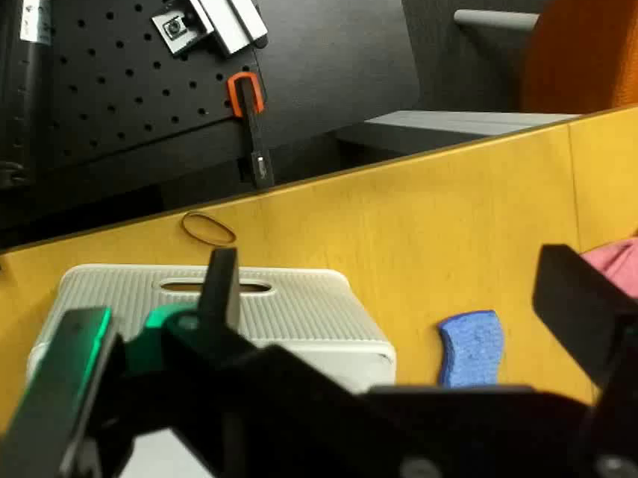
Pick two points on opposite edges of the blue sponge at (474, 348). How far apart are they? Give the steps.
Real size ≈ 7.0 cm
Edges: (443, 349), (503, 348)
Apparent size = √((503 − 443)² + (349 − 348)²) = 60 px
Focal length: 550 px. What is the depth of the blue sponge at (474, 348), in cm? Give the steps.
Depth = focal length × real size / apparent size = 550 × 7.0 / 60 = 64.2 cm
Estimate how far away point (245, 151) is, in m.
0.53
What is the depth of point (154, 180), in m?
0.52
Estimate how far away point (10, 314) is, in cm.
51.4
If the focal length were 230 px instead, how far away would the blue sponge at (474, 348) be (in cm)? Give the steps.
Depth = focal length × real size / apparent size = 230 × 7.0 / 60 = 26.8 cm
